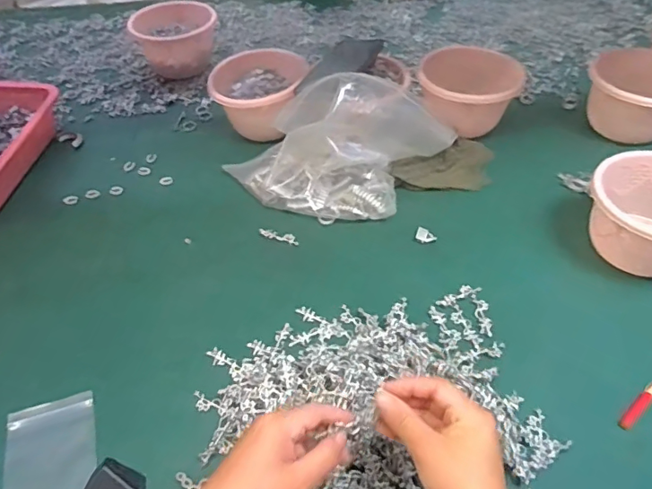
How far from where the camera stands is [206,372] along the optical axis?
0.502m

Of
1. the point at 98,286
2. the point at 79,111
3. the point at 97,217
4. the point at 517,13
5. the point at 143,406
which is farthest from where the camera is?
the point at 517,13

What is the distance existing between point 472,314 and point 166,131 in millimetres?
548

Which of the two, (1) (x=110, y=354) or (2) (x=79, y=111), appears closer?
(1) (x=110, y=354)

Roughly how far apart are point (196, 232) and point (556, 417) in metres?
0.454

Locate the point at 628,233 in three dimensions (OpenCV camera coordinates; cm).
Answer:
(31.7, -1.0, 54.0)

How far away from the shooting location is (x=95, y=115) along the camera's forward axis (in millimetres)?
830

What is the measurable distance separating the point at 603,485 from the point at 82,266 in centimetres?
58.9

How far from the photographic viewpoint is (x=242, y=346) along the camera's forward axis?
1.704 feet

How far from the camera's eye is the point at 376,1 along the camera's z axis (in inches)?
42.36

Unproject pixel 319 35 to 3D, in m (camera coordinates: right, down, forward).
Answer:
(-0.014, -0.403, 0.989)

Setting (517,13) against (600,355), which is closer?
(600,355)

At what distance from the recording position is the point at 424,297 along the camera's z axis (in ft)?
1.841

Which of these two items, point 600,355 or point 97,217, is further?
point 97,217

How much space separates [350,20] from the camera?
3.380ft

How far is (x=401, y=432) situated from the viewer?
32.6 cm

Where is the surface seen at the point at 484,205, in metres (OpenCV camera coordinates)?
(0.205, -0.050, 0.663)

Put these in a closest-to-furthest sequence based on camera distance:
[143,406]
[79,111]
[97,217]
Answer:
[143,406] → [97,217] → [79,111]

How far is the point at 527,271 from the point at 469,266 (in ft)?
0.210

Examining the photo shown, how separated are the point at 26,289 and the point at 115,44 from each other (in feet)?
1.952

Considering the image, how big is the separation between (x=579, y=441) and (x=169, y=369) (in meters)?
0.397

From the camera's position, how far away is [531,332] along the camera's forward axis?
1.722 ft

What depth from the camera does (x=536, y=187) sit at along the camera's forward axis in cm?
68.4
